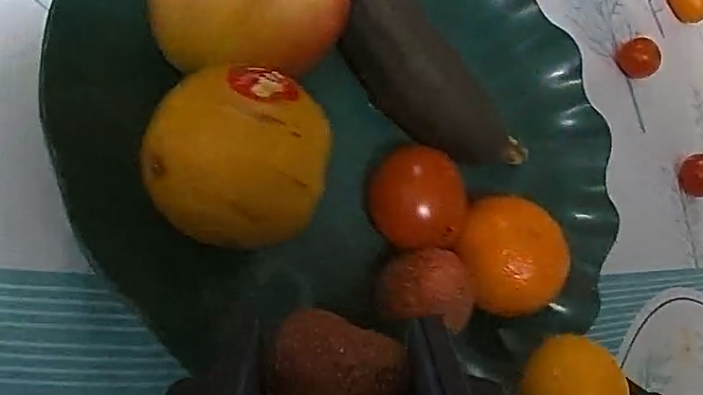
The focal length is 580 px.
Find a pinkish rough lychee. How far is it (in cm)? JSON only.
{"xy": [425, 288], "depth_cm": 17.6}
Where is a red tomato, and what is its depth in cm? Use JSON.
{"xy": [416, 195], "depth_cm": 18.9}
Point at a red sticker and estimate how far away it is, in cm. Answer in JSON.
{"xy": [263, 85], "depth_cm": 14.9}
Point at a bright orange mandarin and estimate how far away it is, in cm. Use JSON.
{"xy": [513, 255], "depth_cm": 19.1}
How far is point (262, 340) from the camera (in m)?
0.116
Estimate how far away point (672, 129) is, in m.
0.353
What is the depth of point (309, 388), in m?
0.113
